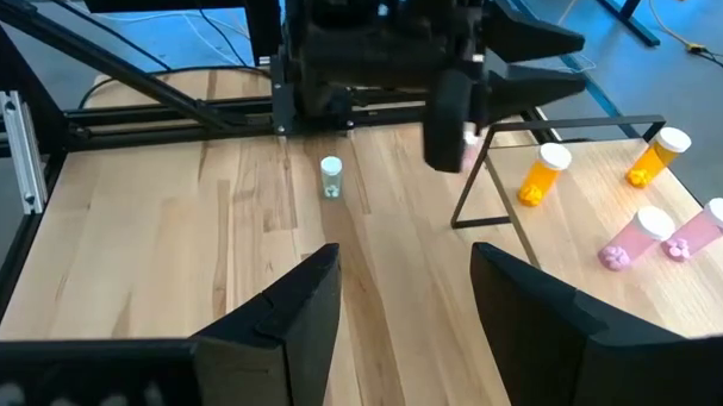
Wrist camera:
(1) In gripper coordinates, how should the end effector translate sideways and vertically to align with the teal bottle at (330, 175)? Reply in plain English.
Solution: The sideways and vertical offset from the gripper's axis to the teal bottle at (330, 175) is 0.069 metres left and 0.100 metres down.
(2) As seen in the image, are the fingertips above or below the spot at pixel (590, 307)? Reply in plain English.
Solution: The fingertips appear above the spot at pixel (590, 307) in the image.
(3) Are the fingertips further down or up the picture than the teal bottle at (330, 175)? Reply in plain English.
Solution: In the picture, the fingertips appear further down.
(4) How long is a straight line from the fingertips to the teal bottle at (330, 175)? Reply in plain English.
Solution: The Euclidean distance from the gripper fingertips to the teal bottle at (330, 175) is 0.395 metres.
